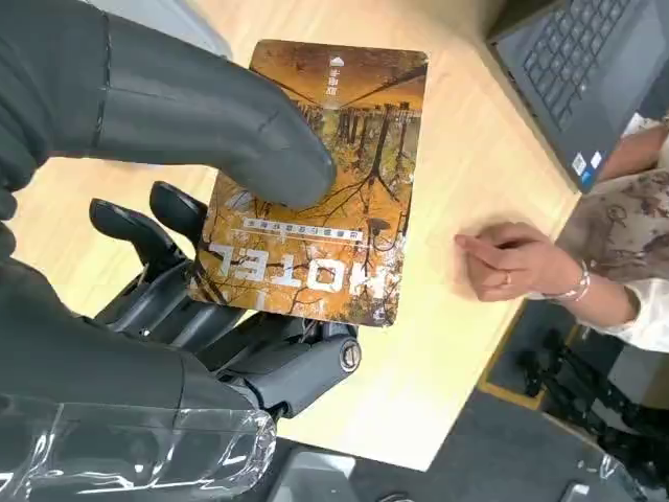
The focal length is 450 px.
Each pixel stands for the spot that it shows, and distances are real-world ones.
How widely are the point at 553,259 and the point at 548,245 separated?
1.9 cm

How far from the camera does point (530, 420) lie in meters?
2.365

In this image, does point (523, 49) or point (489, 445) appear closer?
point (523, 49)

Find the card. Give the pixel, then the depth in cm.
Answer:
(363,188), 12.0 cm

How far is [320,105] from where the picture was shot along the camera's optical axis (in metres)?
0.126

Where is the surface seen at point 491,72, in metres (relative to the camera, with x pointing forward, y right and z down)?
(0.407, 0.141, -0.160)

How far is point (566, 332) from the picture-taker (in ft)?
7.316

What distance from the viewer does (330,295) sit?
0.117 metres

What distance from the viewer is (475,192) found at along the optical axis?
1.456 ft

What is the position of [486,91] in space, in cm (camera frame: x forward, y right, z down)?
(41.1, 13.7, -14.4)

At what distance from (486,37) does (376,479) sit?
172.0 centimetres

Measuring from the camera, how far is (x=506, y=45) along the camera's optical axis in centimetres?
38.3

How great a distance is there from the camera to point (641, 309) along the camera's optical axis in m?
0.604

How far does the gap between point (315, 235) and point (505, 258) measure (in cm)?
35.9

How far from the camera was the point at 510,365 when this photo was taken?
2.043 metres

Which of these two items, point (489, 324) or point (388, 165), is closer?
point (388, 165)

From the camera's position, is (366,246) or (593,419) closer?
(366,246)

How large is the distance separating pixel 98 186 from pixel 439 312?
338 mm
